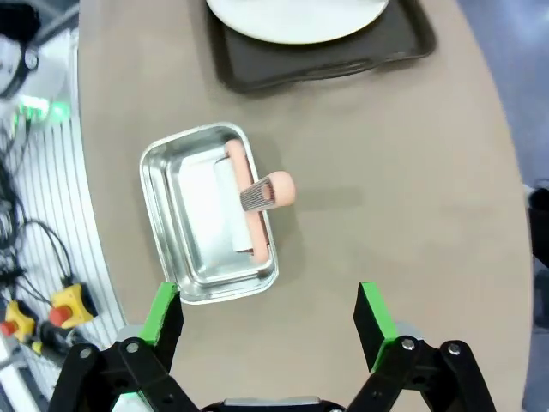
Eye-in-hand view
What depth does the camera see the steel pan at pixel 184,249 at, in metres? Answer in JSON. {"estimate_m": 0.371}
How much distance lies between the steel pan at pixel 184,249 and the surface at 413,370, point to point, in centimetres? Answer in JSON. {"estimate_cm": 32.7}
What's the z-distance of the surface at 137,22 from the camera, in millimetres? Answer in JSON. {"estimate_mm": 377}
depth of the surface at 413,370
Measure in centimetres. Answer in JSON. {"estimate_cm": 8.4}
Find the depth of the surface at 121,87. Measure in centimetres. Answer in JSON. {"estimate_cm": 38.2}
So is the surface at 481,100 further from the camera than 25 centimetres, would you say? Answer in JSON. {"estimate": true}
